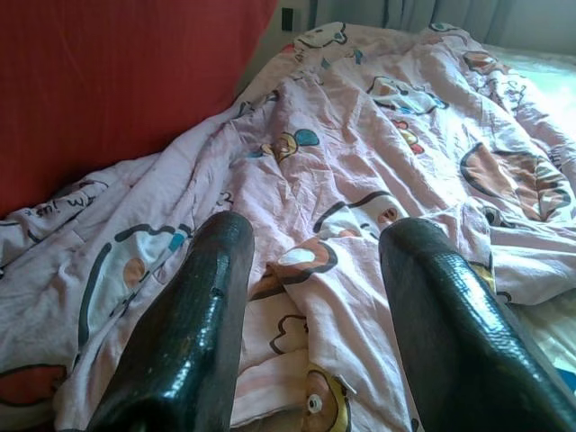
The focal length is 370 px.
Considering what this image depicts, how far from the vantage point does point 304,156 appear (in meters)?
0.630

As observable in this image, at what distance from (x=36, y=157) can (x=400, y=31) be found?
1125 mm

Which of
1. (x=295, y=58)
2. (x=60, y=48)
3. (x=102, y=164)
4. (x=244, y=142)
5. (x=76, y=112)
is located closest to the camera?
(x=60, y=48)

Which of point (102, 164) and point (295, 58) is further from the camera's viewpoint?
point (295, 58)

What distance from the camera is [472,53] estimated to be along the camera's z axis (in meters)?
1.025

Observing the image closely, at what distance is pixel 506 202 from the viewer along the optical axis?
587 mm

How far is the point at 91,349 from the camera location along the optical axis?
371 millimetres

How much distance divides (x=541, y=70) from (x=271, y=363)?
1268mm

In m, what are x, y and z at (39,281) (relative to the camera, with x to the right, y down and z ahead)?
(-0.255, 0.069, 0.372)

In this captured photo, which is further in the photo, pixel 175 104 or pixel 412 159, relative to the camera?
pixel 412 159

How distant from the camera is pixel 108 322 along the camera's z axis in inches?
15.18

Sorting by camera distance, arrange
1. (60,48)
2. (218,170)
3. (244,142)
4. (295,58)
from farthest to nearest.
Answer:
(295,58)
(244,142)
(218,170)
(60,48)

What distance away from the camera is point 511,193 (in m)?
0.606

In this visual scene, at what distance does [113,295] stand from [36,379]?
0.326 feet

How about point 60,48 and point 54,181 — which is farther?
point 54,181

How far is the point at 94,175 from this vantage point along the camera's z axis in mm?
467

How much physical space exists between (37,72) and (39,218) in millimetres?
164

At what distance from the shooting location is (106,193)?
454 mm

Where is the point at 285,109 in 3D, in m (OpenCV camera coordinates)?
(-0.005, -0.206, 0.718)

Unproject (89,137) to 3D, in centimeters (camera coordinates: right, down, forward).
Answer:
(-23.6, -9.1, 43.2)

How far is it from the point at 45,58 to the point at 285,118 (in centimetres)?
43.5

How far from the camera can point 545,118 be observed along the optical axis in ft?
2.529

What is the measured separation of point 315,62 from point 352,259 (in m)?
0.751
